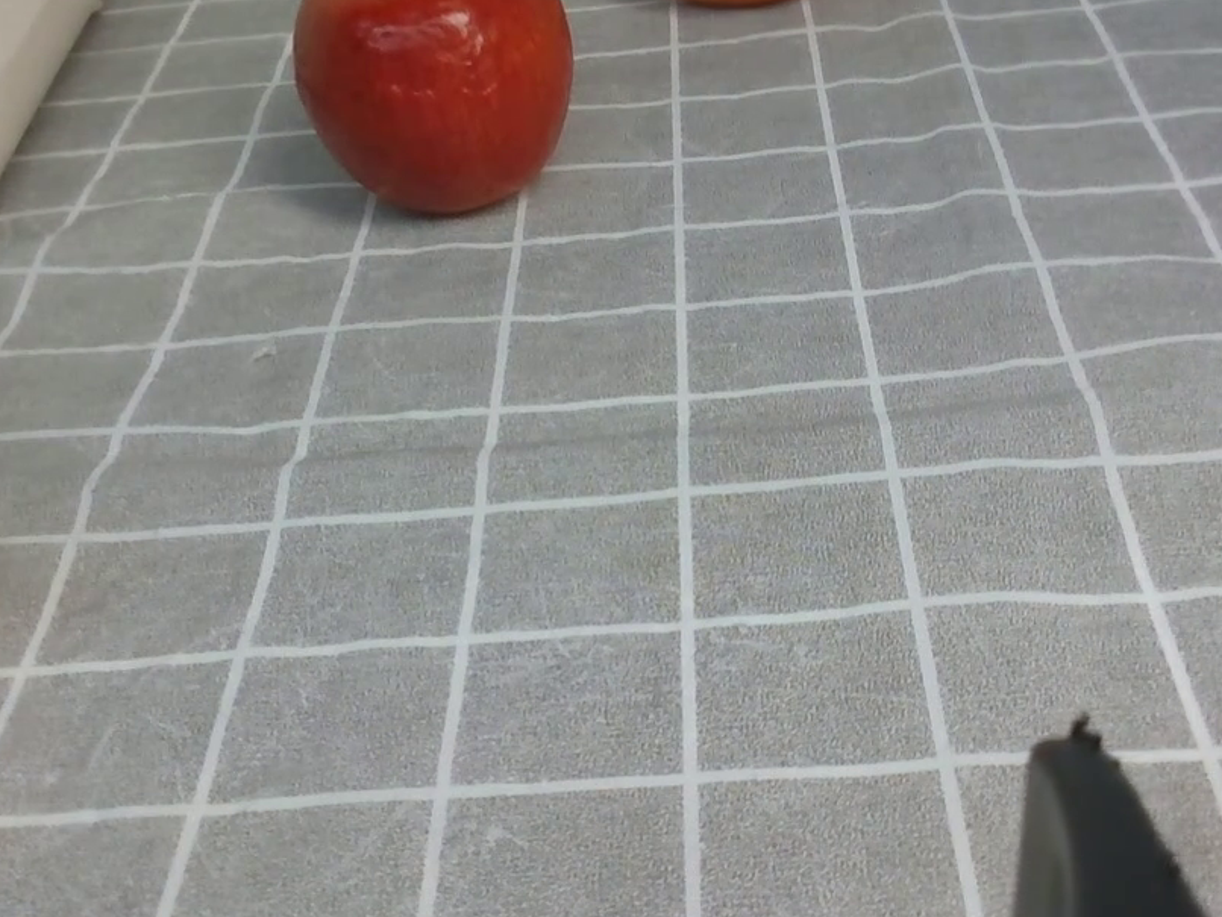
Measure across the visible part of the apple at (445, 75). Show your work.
Real size ~ 7.9 cm
Endpoints: (294, 75), (572, 75)
Size in pixels = 572 - 294 = 278 px
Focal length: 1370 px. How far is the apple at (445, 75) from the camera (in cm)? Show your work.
Distance from the camera = focal length * real size / size in pixels = 1370 * 7.9 / 278 = 38.9 cm
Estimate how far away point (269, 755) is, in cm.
28.0
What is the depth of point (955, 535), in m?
0.304
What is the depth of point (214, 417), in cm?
36.3
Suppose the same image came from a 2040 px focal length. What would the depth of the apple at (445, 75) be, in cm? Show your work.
Distance from the camera = focal length * real size / size in pixels = 2040 * 7.9 / 278 = 58.0 cm
